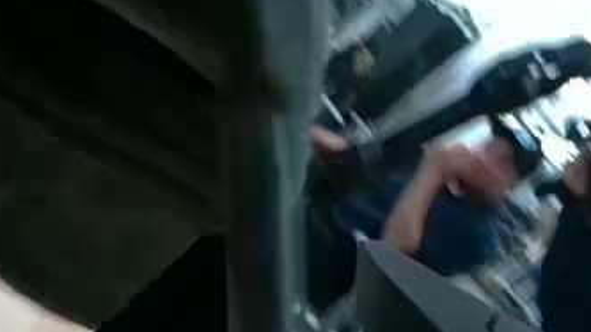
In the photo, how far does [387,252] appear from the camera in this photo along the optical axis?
0.10 metres

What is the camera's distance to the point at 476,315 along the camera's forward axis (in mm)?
77

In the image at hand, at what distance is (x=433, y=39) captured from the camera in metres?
3.56

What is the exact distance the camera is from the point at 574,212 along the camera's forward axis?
2.079 ft

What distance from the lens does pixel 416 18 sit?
11.728ft

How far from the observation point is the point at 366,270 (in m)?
0.10

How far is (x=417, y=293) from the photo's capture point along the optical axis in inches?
3.25
